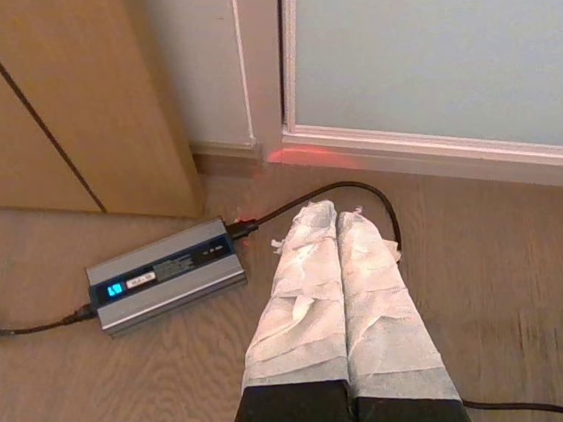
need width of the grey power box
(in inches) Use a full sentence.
The real-world width of the grey power box is close to 4.0 inches.
